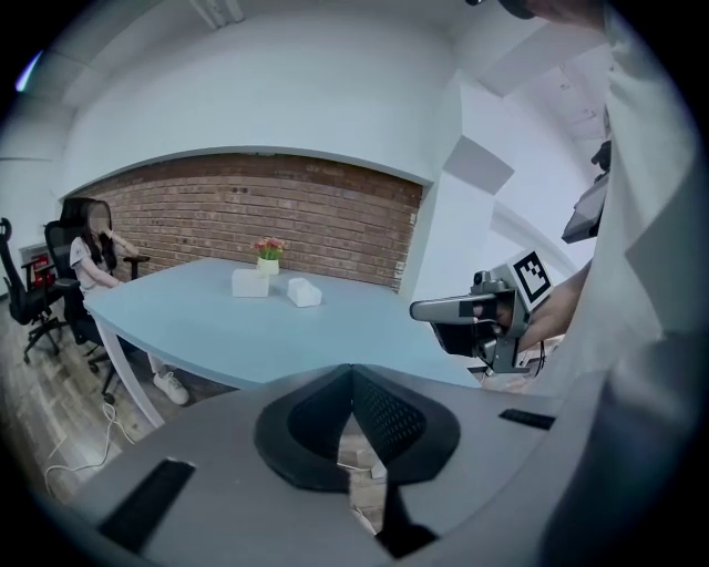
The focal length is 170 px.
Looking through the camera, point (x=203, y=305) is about 395 millimetres away.
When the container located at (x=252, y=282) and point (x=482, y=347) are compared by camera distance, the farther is the container located at (x=252, y=282).
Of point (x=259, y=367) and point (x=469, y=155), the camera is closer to point (x=259, y=367).
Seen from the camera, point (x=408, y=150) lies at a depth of 736 millimetres.
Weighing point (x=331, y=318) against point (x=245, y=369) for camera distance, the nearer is point (x=245, y=369).
